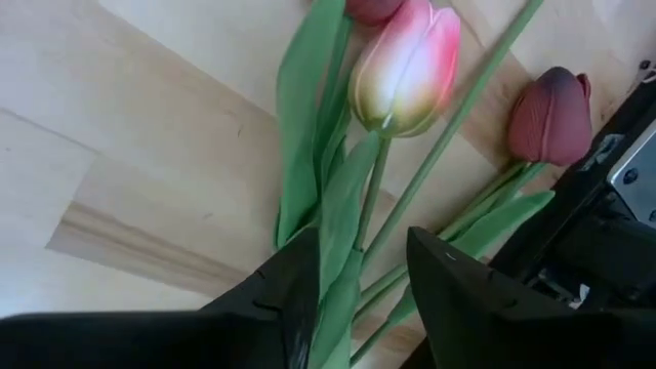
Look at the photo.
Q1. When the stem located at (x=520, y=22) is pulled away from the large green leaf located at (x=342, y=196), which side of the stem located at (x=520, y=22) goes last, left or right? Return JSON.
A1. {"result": "left"}

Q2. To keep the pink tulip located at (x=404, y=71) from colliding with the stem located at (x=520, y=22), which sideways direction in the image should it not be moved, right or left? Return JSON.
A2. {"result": "right"}

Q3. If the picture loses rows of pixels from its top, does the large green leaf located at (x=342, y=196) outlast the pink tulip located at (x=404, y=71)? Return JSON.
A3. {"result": "yes"}

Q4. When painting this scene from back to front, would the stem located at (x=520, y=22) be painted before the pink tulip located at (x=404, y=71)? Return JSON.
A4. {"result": "yes"}

